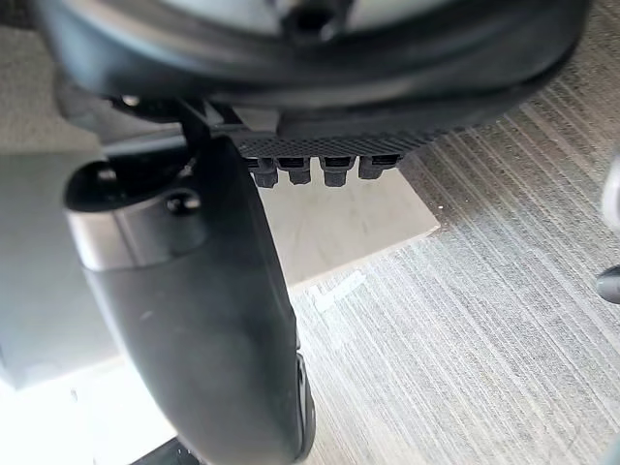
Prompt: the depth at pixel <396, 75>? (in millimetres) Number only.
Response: 47

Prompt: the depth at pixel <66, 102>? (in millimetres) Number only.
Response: 53

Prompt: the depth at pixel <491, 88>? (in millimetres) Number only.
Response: 51

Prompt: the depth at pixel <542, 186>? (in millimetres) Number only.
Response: 509

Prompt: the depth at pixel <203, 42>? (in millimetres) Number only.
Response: 41

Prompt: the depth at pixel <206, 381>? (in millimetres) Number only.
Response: 55

